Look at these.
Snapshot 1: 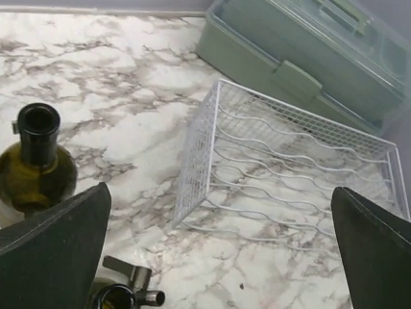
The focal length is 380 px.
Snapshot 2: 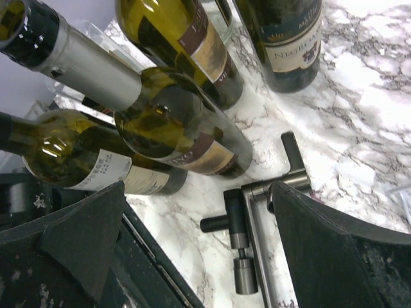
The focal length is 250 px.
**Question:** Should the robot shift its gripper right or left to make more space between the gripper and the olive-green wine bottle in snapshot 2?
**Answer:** right

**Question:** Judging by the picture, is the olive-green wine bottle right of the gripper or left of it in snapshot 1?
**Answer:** left

